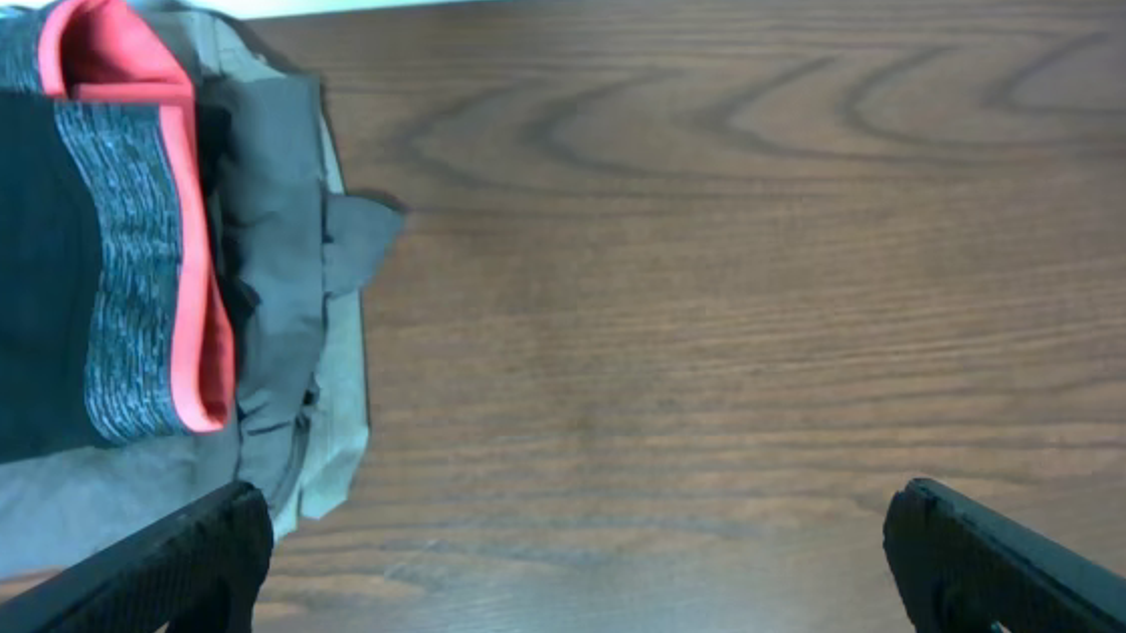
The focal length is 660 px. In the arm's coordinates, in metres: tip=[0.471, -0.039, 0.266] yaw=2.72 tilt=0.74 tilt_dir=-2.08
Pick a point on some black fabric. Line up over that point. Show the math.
Black fabric: pixel (17, 250)
Going straight down, the gripper lands at: (536, 481)
Offset right in the picture ≈ -0.224 m
Offset up in the picture ≈ 0.091 m
Picture right, in the arm's axes = (cos(yaw), sin(yaw)) = (cos(2.72), sin(2.72)) = (-0.912, 0.409)
Picture up, in the arm's axes = (-sin(yaw), cos(yaw)) = (-0.409, -0.912)
Move = offset right × picture right + offset up × picture up = -0.224 × (-0.912, 0.409) + 0.091 × (-0.409, -0.912) = (0.167, -0.175) m
New position = tip + move = (0.471, -0.039) + (0.167, -0.175) = (0.638, -0.214) m
Distance to move = √(0.167² + (-0.175)²) = 0.242 m
Lined up to begin with (within 0.02 m)? 0.242 ≥ 0.02, so no
